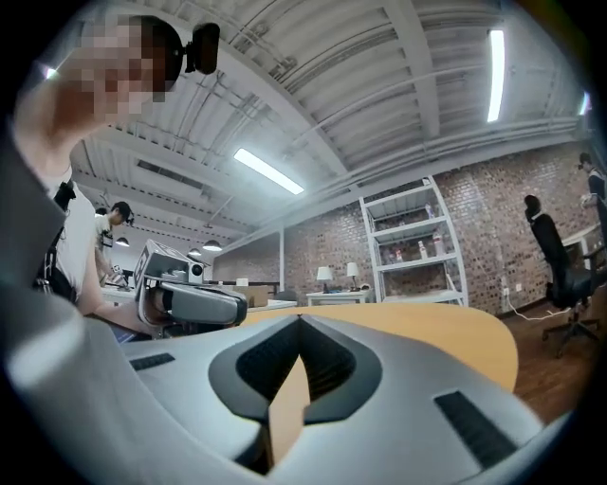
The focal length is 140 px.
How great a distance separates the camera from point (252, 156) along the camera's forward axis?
1.516 meters

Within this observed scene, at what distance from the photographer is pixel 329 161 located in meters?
1.913

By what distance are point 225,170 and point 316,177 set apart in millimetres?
1757

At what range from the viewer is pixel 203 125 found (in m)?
1.421

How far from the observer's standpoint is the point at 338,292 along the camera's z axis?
1.700m

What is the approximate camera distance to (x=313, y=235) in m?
2.990

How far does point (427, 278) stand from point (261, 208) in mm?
3795

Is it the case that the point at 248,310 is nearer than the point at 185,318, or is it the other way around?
the point at 185,318

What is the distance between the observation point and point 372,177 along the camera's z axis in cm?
214.4

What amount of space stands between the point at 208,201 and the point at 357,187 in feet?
10.462

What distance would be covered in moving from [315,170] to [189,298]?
2.808m

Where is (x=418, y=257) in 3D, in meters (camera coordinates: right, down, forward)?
(1.694, 0.213, 1.701)

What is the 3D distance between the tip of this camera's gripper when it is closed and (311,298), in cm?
193.2

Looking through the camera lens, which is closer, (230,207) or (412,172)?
(412,172)

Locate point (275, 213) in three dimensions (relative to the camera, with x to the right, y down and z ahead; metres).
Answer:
(-0.601, -0.698, 3.407)

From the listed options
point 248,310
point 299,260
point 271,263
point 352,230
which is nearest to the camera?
point 248,310

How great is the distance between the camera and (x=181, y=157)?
1771 mm

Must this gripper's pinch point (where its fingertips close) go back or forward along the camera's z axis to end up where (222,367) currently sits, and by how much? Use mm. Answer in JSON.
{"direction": "back", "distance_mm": 55}

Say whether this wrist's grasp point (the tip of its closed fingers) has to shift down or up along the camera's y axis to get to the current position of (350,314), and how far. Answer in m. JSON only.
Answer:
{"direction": "down", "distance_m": 0.270}

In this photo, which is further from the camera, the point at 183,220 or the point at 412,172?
the point at 183,220

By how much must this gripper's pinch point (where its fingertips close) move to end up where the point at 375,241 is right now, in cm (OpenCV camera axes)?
(105.3, -7.0, 176.1)

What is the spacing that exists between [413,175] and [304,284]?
285.4 cm

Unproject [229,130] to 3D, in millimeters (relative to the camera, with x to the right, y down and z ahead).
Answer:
(-1009, -1594, 1599)

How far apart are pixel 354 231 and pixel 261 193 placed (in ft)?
7.045

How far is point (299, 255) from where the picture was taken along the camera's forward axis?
3.144 metres

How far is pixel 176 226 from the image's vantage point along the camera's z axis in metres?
4.305

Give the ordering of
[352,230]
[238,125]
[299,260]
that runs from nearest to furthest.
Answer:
[238,125] < [352,230] < [299,260]
